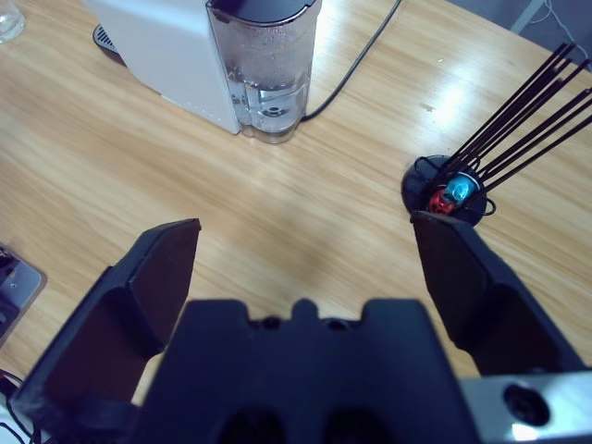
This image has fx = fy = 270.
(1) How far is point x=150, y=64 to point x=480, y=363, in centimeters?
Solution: approx. 42.1 cm
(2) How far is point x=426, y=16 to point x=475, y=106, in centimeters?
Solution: approx. 19.0 cm
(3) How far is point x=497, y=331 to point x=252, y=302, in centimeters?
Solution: approx. 26.9 cm
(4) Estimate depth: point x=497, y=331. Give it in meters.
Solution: approx. 0.077 m
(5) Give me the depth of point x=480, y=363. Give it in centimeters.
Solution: approx. 8.3 cm
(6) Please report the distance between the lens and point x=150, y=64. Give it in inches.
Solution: approx. 12.9 in
